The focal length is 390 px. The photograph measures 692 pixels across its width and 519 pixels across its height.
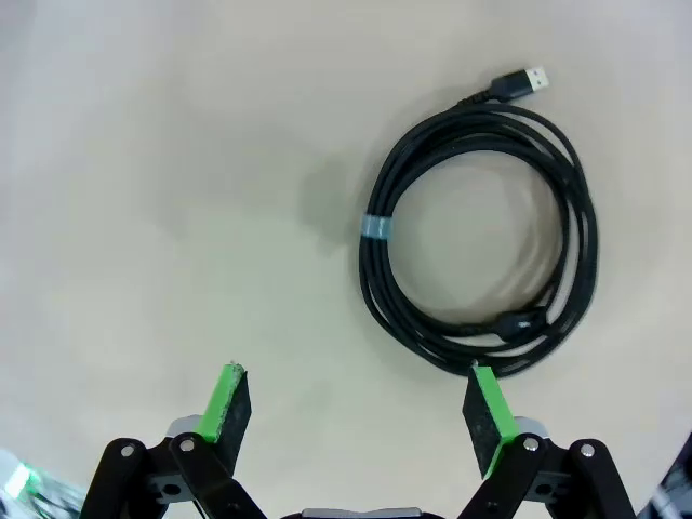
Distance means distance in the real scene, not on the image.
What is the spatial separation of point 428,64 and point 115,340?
0.276m

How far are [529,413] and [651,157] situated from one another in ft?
0.649

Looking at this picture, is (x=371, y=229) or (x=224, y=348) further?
(x=224, y=348)

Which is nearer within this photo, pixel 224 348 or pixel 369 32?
pixel 369 32

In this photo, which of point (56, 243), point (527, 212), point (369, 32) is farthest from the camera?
point (56, 243)

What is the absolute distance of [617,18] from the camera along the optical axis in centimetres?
16.6

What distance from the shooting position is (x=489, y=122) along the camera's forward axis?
188 millimetres

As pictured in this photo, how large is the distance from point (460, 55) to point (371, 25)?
0.051 meters

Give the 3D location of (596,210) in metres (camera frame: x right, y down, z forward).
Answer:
(0.152, -0.035, 0.204)

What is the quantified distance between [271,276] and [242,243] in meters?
0.026

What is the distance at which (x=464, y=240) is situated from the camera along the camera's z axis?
21.5 cm

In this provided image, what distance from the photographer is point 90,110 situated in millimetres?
200

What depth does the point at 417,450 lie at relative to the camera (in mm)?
263

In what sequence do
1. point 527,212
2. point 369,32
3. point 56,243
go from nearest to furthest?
point 369,32, point 527,212, point 56,243

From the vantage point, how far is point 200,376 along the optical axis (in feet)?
0.827

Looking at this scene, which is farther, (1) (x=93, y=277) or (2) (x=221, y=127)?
(1) (x=93, y=277)

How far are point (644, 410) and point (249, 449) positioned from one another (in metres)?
0.331

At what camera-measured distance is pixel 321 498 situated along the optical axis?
28.5 centimetres

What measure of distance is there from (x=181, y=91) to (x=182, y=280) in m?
0.116

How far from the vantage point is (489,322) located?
221 millimetres

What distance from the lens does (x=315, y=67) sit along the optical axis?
191mm

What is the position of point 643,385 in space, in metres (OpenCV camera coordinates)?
(0.239, 0.095, 0.241)

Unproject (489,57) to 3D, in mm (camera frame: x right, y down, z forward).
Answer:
(78, -115, 184)
